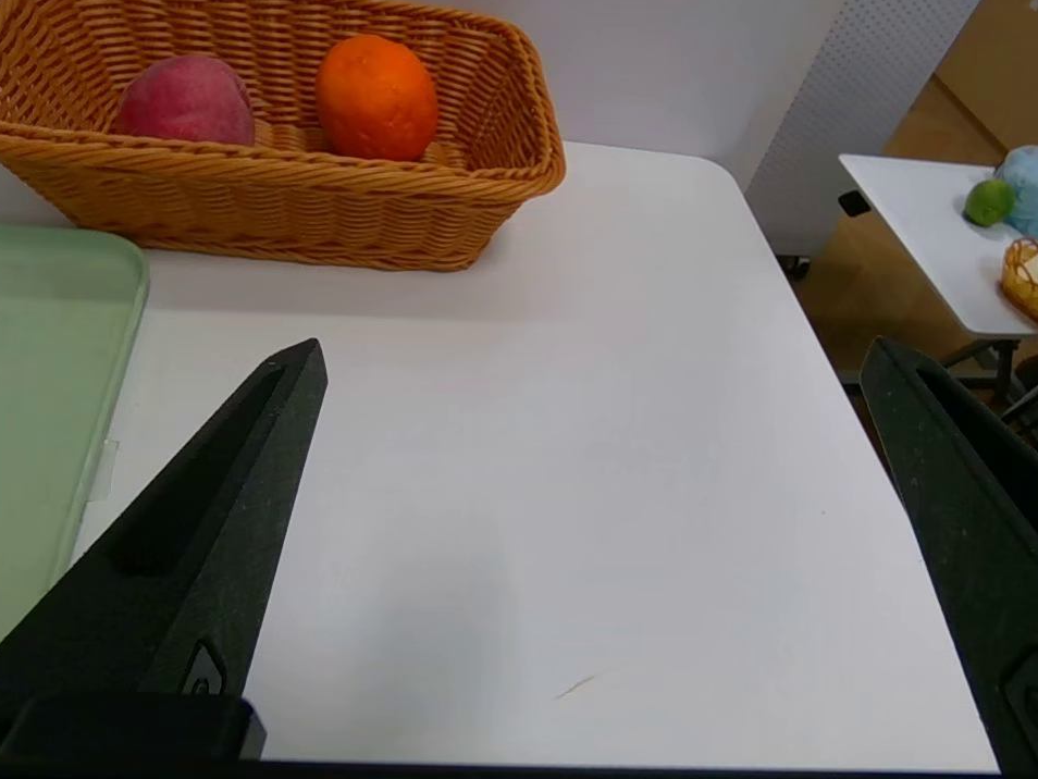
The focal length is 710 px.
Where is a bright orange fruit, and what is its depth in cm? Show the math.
Pixel: (377, 97)
Edges: (317, 97), (435, 97)
Apparent size = 435 - 317 = 118 px
Physical size ≈ 6.9 cm
Depth = focal length * physical size / apparent size = 710 * 6.9 / 118 = 41.5 cm
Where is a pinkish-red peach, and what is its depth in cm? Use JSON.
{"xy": [183, 102], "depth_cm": 35.2}
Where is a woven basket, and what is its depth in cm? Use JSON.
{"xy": [275, 200], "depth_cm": 35.4}
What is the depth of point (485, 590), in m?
0.304
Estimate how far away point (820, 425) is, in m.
0.414
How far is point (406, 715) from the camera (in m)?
0.264
